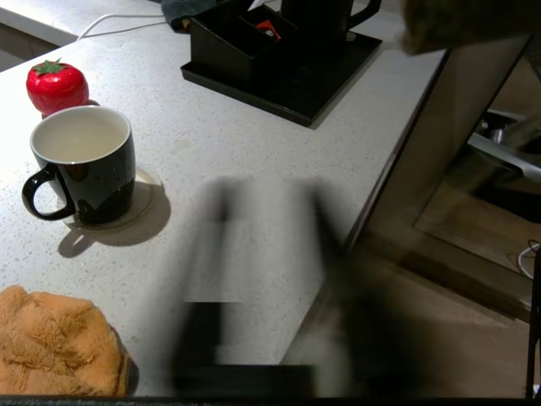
From the camera's viewpoint, the farther of the orange cloth at (8, 350) and the round coaster at (142, 194) is the round coaster.
From the camera's viewpoint, the farther of the cup at (83, 164) and the kettle at (323, 23) is the kettle.
From the camera's viewpoint, the farther of the spot at pixel (455, 363) and the spot at pixel (336, 75) is the spot at pixel (455, 363).
From the camera's viewpoint, the farther of the spot at pixel (399, 241) and the spot at pixel (149, 32) is the spot at pixel (399, 241).
From the camera's viewpoint, the farther of the spot at pixel (507, 255) and the spot at pixel (109, 313) is the spot at pixel (507, 255).
